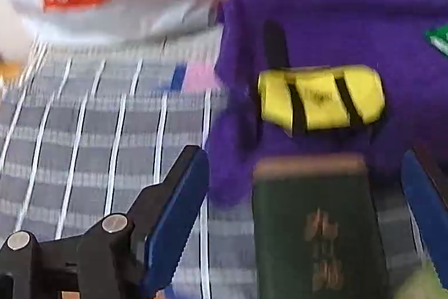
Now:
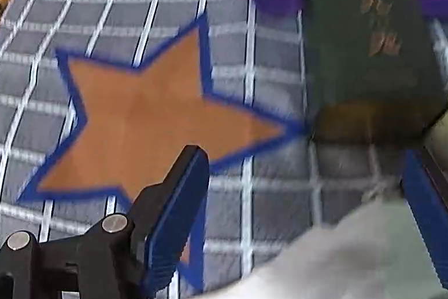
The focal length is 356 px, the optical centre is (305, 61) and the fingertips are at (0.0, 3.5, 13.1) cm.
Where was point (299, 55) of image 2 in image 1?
[252, 248]
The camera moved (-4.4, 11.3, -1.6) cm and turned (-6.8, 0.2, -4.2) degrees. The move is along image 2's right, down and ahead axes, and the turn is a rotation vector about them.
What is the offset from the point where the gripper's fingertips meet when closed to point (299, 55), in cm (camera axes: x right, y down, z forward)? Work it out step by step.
Same point in image 1: (252, 248)
Lens distortion: too large to triangulate
Estimated depth: about 26.8 cm
Right of the camera = (x - centre x) * depth / focal length = (299 - 305) * 26.8 / 356 = -0.5 cm
Down from the camera = (y - centre y) * depth / focal length = (55 - 61) * 26.8 / 356 = -0.5 cm
Offset = (right, down, depth) - fingertips = (-0.5, -0.5, 26.8) - (0.0, 3.5, 13.1) = (-0.5, -4.0, 13.7) cm
If I closed now, would that point be between the fingertips? no
